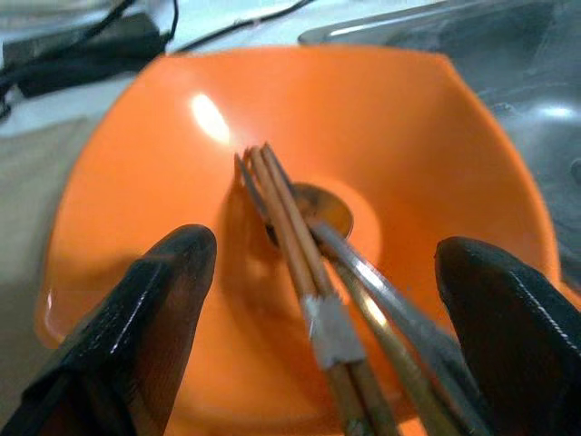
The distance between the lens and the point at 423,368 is 10.2cm.
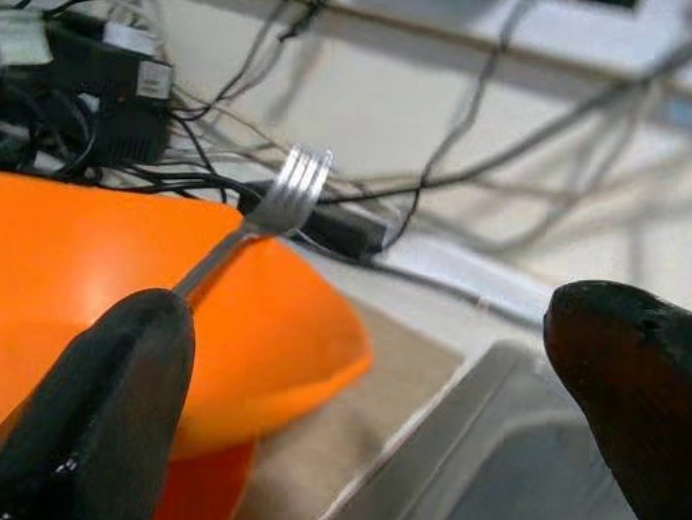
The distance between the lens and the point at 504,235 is 46.6cm.
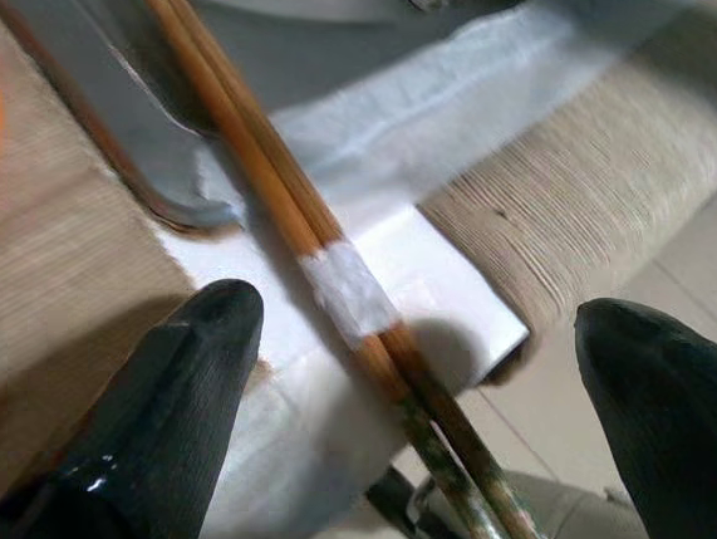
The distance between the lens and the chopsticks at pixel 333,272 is 12.6cm.
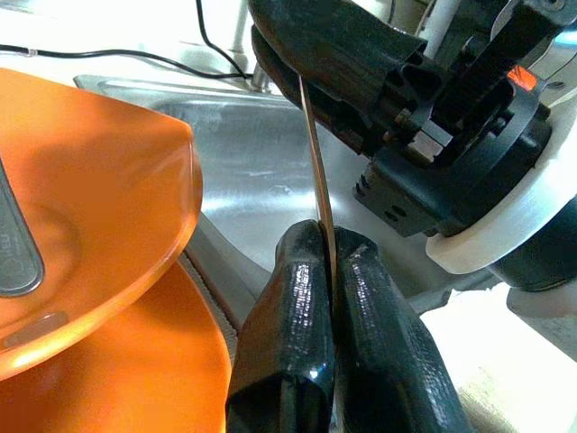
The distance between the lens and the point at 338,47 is 10.8cm.
